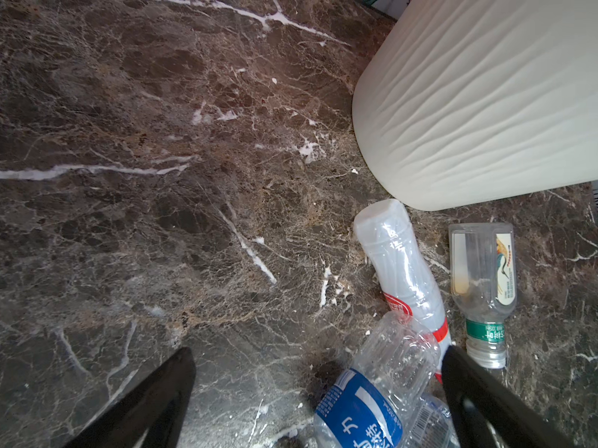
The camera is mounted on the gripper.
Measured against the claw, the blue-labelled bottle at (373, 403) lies right.
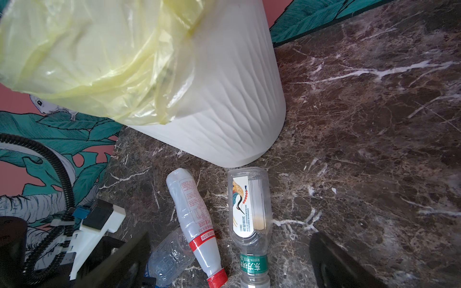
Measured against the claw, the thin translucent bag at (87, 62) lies left.
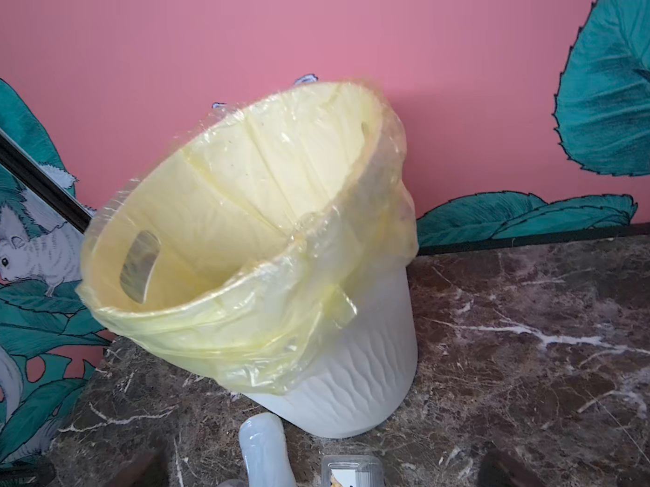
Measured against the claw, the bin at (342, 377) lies right.
